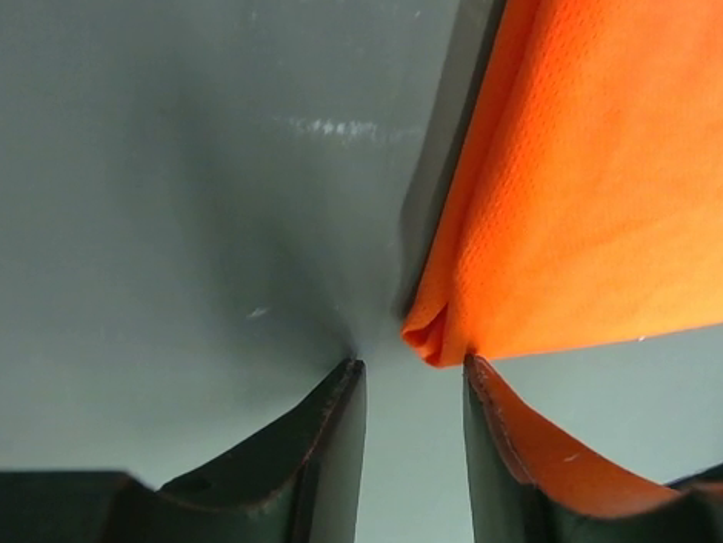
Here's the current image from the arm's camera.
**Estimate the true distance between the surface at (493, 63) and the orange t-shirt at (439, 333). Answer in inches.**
2.5 in

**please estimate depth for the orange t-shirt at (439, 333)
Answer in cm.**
14.5 cm

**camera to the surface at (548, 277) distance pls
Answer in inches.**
5.8 in

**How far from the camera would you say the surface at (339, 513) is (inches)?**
3.7 in

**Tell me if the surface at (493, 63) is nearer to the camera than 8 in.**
Yes

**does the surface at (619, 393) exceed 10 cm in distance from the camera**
Yes

